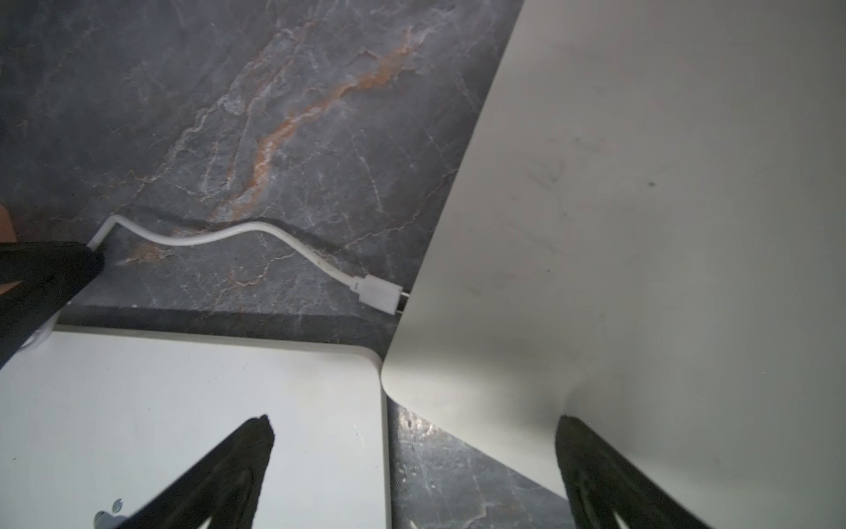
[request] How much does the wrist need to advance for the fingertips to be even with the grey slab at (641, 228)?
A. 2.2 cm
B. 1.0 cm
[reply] A
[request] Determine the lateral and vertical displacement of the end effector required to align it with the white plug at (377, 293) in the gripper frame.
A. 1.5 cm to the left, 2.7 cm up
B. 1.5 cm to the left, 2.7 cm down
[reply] A
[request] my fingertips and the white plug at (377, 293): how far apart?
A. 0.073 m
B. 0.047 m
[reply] B
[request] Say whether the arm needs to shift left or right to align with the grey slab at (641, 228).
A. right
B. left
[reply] A
